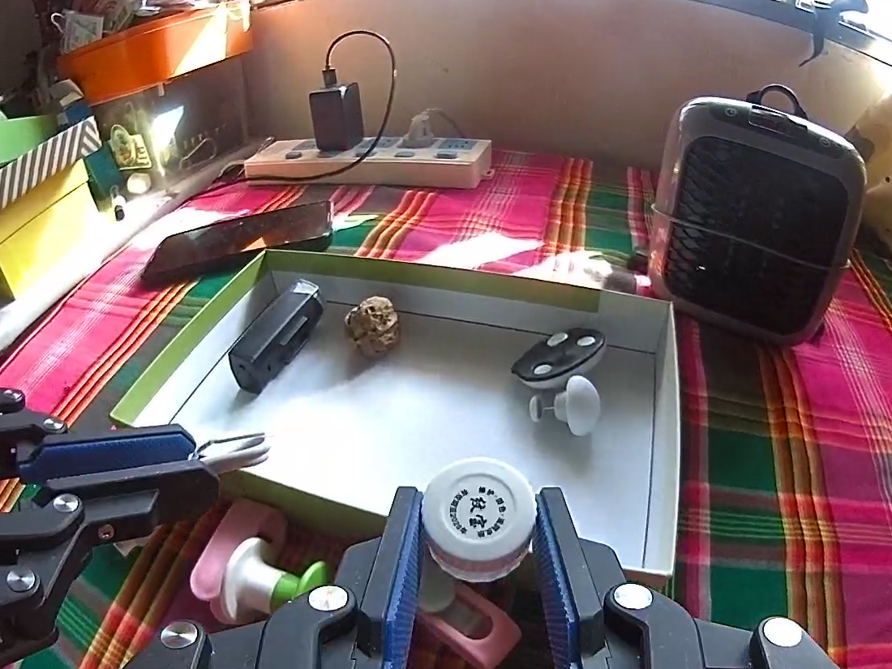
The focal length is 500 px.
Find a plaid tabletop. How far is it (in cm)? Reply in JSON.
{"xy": [841, 482], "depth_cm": 19.5}
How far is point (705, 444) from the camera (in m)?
0.22
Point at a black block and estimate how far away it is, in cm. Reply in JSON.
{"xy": [276, 336], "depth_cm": 23.9}
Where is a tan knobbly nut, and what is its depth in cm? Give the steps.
Position in the image: (373, 323)
Edges: (361, 303), (386, 352)
Span in pixels = √((386 - 361)² + (352 - 303)²) = 55 px
Physical span ≈ 2.8 cm
Depth = focal length × physical span / span in pixels = 500 × 2.8 / 55 = 25.5 cm
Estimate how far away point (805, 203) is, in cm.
20.0
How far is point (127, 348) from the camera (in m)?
0.28
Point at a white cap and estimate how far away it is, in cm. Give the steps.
Position in the image: (478, 510)
Edges: (479, 457), (479, 581)
Span in pixels = 581 - 457 = 124 px
Physical span ≈ 2.9 cm
Depth = focal length × physical span / span in pixels = 500 × 2.9 / 124 = 11.7 cm
